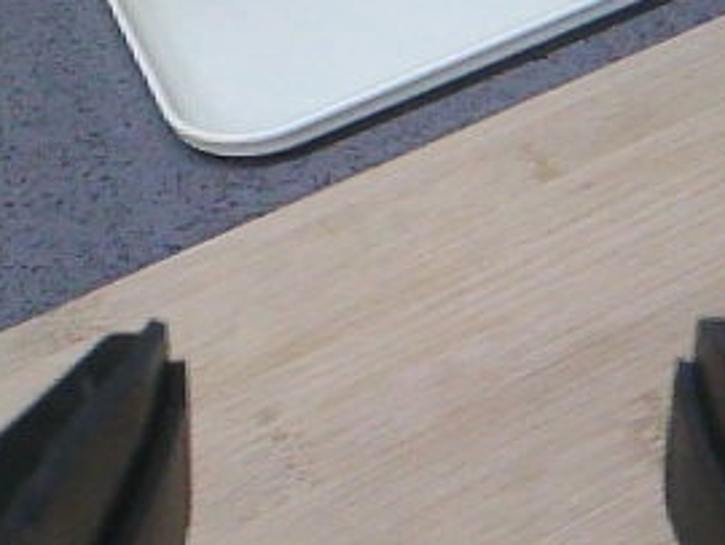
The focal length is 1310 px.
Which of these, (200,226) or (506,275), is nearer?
(506,275)

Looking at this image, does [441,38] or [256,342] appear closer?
[256,342]

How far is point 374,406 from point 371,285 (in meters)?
0.040

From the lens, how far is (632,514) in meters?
0.289

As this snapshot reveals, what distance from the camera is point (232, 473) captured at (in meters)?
0.315

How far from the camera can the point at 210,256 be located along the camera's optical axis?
36.8cm

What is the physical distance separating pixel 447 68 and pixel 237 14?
0.318 ft

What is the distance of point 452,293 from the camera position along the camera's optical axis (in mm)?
342

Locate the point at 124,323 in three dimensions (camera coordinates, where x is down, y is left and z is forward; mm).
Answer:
(13, 62, 355)

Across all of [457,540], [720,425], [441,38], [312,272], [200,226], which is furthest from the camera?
[441,38]

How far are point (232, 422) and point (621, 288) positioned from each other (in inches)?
4.00

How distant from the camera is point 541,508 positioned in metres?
0.294

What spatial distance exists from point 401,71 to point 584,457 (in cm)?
16.9

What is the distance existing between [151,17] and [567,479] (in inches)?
10.19

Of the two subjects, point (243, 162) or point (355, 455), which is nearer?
point (355, 455)

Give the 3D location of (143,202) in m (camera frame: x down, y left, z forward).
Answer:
(-0.022, 0.067, 0.410)

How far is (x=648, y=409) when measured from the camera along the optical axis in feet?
1.004

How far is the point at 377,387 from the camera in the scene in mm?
325

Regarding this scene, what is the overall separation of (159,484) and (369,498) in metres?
0.196

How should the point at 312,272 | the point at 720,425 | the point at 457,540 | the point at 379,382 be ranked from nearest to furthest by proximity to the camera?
the point at 720,425, the point at 457,540, the point at 379,382, the point at 312,272

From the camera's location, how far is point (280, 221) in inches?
14.67

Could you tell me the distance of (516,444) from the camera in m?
0.307

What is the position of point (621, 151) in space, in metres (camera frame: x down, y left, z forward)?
(-0.034, -0.073, 0.367)
